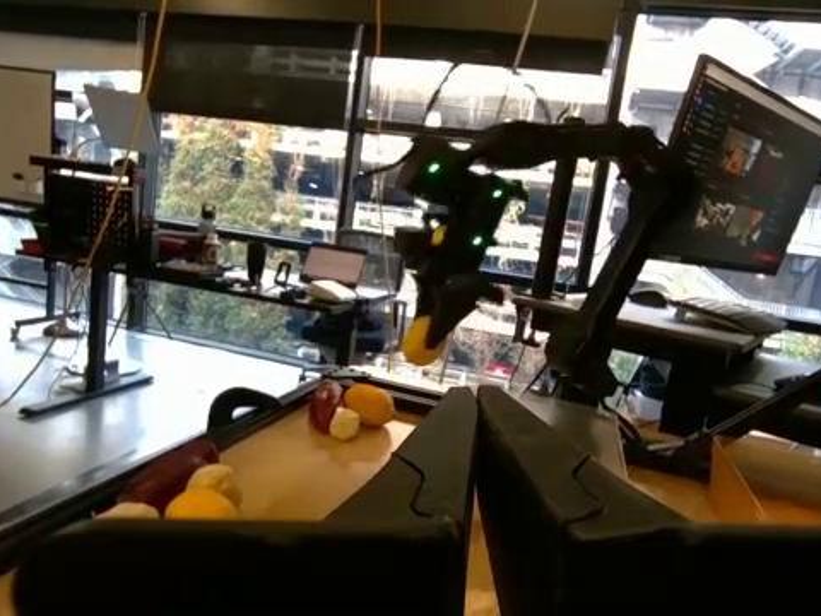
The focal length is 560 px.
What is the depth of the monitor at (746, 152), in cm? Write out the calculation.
True size ≈ 34.2 cm
Endpoints: (704, 264), (769, 91)
Size in the image = √((769 − 704)² + (264 − 91)²) = 185 px
Depth = focal length × true size / size in the image = 560 × 34.2 / 185 = 103.5 cm
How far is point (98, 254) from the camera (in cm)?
220.9
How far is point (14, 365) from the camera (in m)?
3.107
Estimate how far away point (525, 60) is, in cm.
309.1
